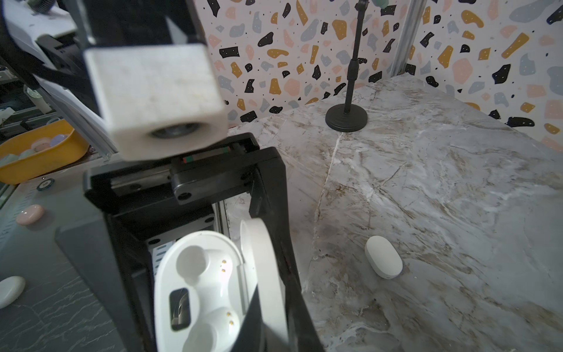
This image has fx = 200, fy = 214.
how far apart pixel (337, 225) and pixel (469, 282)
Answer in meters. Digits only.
0.197
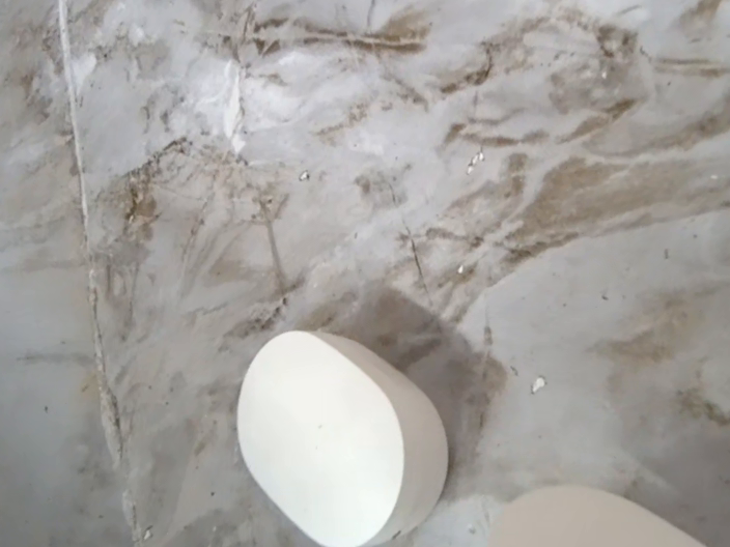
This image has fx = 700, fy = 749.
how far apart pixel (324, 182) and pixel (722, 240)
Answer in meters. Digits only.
0.122
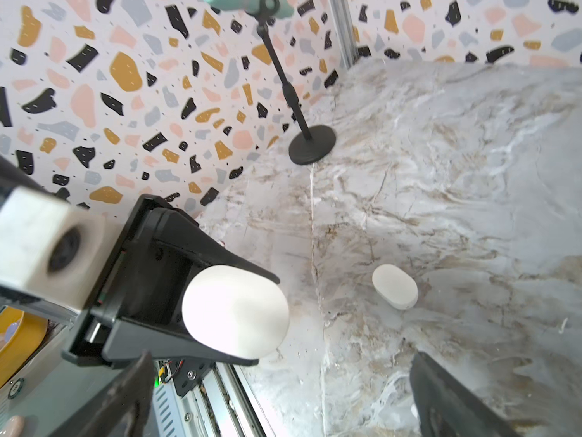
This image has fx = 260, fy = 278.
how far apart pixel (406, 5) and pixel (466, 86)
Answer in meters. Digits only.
0.239
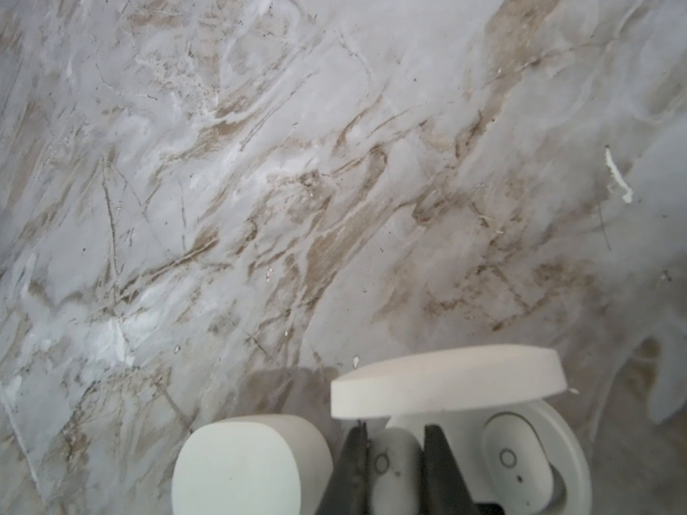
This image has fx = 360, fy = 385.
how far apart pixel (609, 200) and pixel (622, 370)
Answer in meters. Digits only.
0.049
